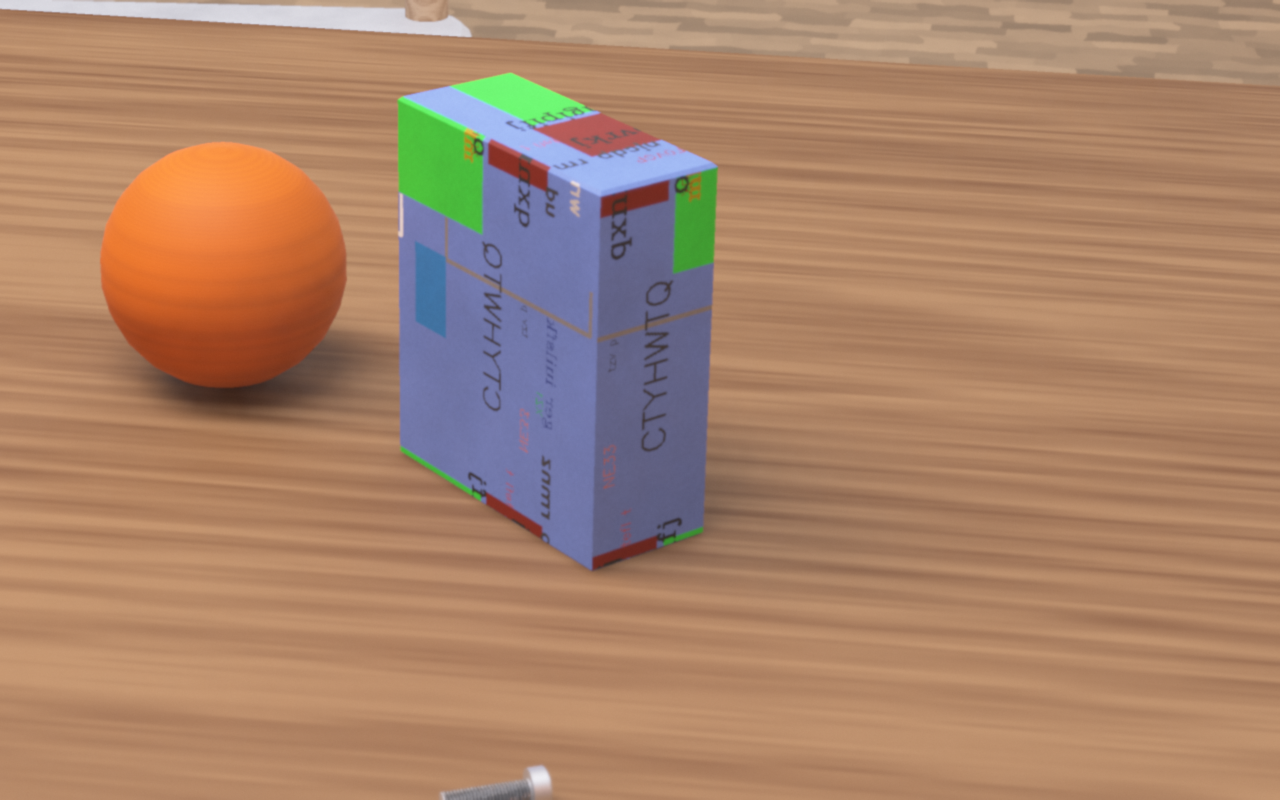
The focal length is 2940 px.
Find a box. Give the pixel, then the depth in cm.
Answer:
[555, 315], 59.7 cm

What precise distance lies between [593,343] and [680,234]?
2.8 cm

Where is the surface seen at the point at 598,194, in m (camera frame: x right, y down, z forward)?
(-0.008, -0.040, 0.576)

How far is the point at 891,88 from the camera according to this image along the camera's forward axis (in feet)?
2.960

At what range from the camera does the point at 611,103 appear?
2.894 ft

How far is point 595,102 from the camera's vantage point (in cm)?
88.3

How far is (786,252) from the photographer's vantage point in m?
0.776

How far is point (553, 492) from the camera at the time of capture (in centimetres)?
61.4

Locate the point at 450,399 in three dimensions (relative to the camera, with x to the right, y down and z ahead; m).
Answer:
(-0.041, 0.000, 0.637)

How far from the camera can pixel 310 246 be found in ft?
2.182

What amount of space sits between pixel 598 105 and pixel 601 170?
29.7 centimetres

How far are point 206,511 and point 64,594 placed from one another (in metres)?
0.045

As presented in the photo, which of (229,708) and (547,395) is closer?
(229,708)

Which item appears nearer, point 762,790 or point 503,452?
point 762,790

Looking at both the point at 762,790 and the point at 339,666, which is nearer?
the point at 762,790

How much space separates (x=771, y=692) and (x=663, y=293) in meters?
0.085

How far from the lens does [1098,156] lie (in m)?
0.851

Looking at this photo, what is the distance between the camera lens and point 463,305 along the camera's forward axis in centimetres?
62.4
